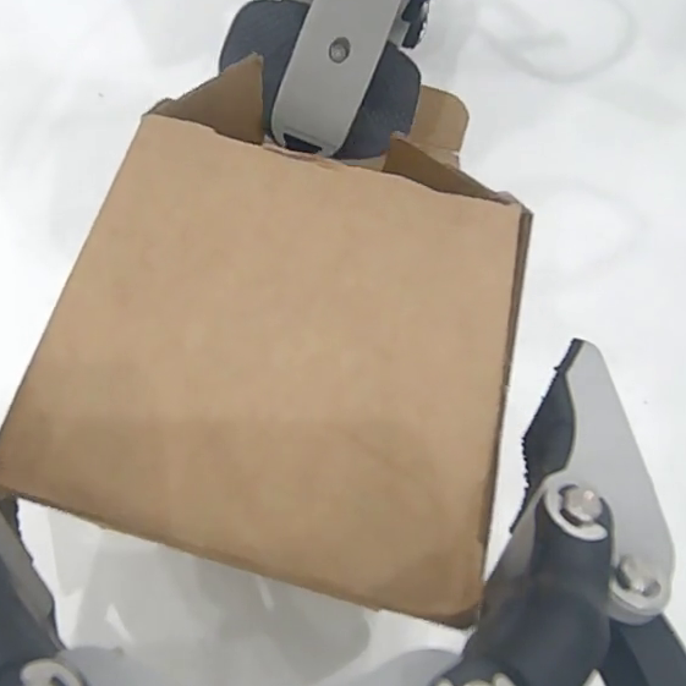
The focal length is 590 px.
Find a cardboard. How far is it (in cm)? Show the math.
Position in the image: (267, 376)
Endpoints: (81, 252), (506, 379)
Apparent span = sqrt((506 - 81)^2 + (379 - 252)^2) = 444 px
Actual span ≈ 7.8 cm
Distance = focal length * actual span / apparent span = 590 * 7.8 / 444 = 10.4 cm
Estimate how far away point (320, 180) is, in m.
0.114
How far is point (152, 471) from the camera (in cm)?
9.0
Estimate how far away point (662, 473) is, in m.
0.174
